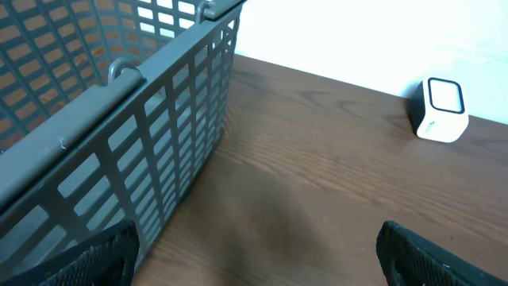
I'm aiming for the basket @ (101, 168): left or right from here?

Left, I think.

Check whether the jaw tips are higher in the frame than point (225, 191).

No.

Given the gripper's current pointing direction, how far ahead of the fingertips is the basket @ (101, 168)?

The basket @ (101, 168): 5.9 centimeters.

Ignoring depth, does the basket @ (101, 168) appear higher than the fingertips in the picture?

Yes.

